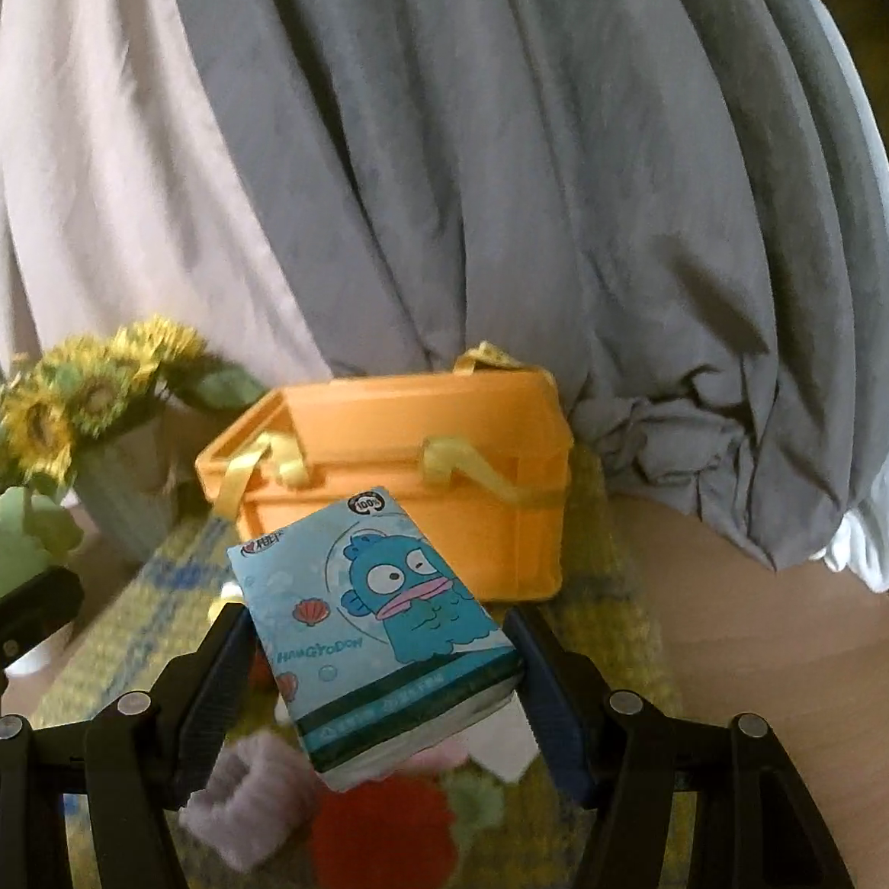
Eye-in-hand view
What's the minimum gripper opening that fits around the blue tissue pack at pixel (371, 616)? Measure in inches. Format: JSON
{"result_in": 2}
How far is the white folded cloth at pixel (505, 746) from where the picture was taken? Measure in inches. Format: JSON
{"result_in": 10}
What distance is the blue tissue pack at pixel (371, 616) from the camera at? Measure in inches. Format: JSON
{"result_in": 4}
